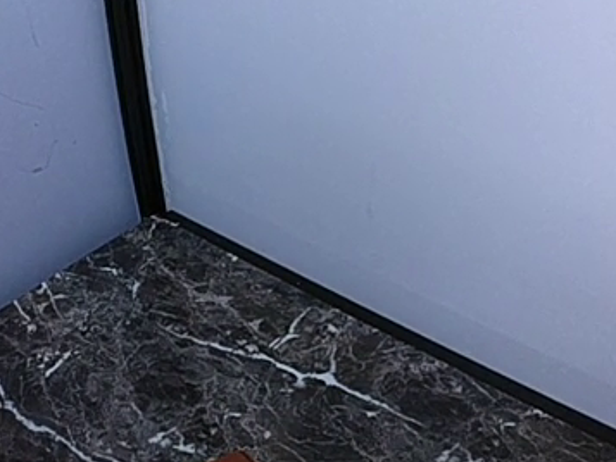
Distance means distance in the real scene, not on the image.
**Question:** So how far is the spot at (289, 340) from the spot at (11, 431)? Reply in plain English.
**Answer:** Approximately 29.1 cm.

**Question:** The spot at (387, 130) from the spot at (268, 197), distance? Reply in plain English.
**Answer:** approx 19.6 cm

**Question:** Tell me the distance between the camera and the spot at (301, 354). Reply in plain English.
**Answer:** I'd say 57.4 cm.

